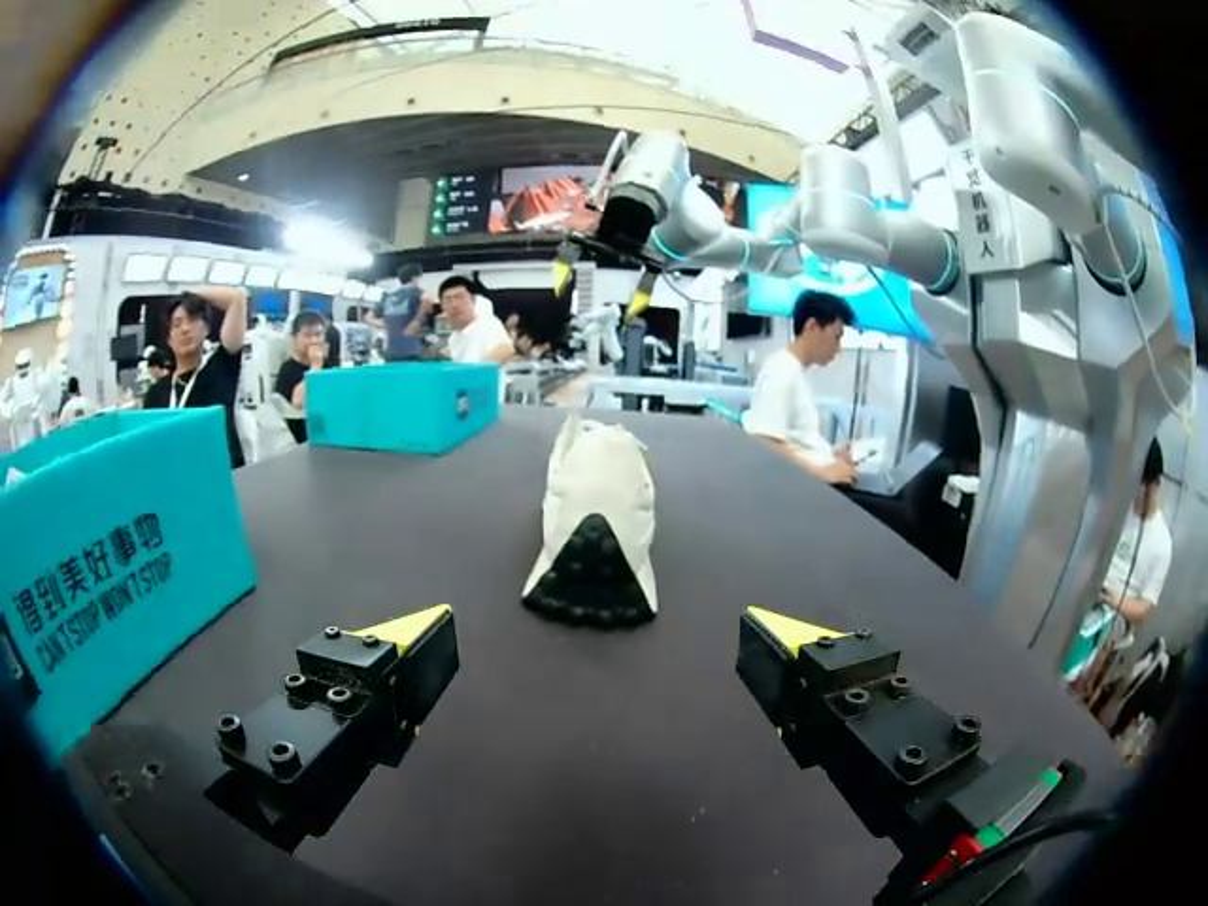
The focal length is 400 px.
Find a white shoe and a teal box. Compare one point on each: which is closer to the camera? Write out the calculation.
White shoe: pixel (593, 574), depth ≈ 23.7 cm
Teal box: pixel (408, 406), depth ≈ 59.1 cm
Compare the depths: 23.7 < 59.1
Closer: white shoe
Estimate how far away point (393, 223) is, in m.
4.95
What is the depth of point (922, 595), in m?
0.27
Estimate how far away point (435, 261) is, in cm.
548.1
